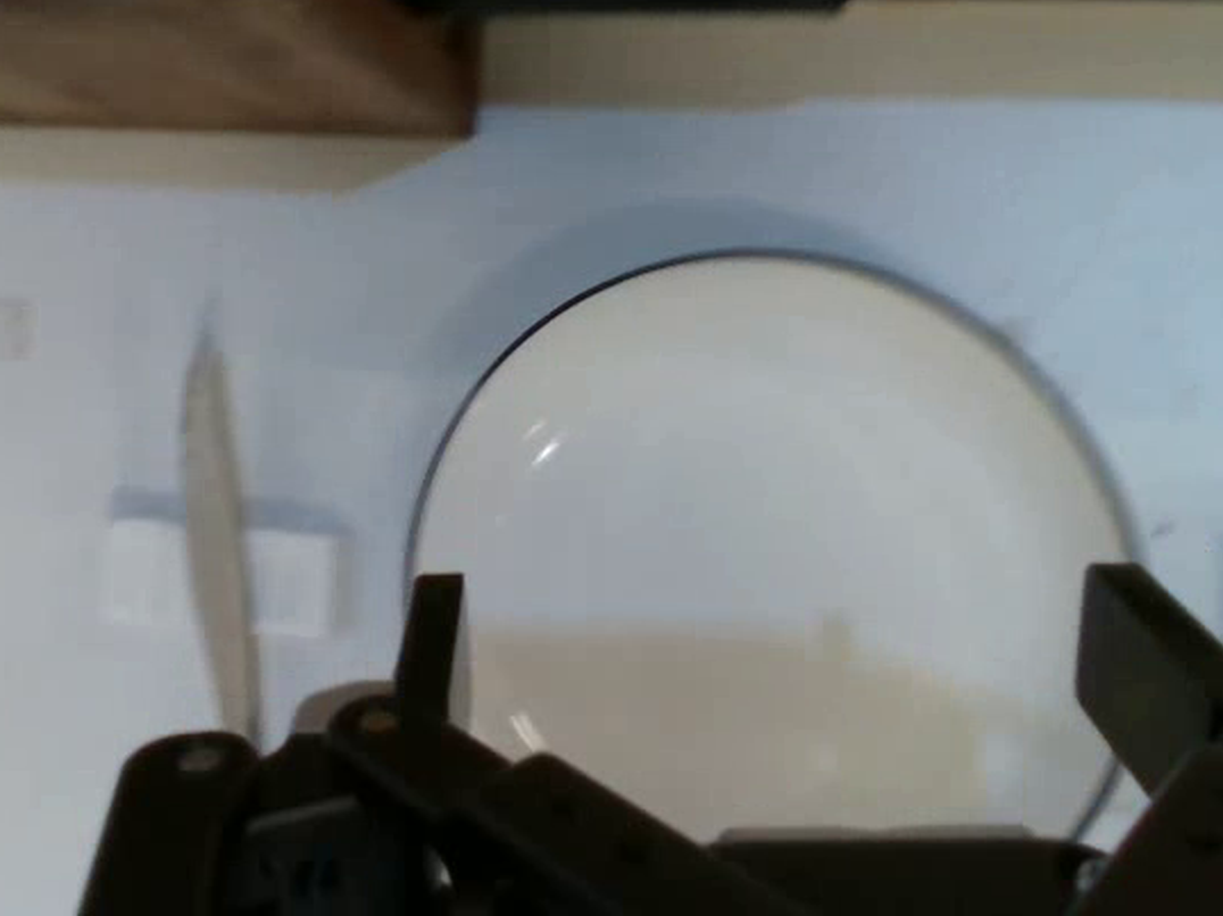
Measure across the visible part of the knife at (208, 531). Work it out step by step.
Physical span ≈ 1.9 cm
Edge pixels: (184, 534), (245, 528)
Span in the image = √((245 - 184)² + (534 - 528)²) = 61 px
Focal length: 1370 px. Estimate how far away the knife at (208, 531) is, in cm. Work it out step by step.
Depth = focal length × physical span / span in the image = 1370 × 1.9 / 61 = 42.7 cm
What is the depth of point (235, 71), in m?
0.349
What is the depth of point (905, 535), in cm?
36.6
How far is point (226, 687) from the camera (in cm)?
41.3
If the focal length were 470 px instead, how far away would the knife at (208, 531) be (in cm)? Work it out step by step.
Depth = focal length × physical span / span in the image = 470 × 1.9 / 61 = 14.6 cm
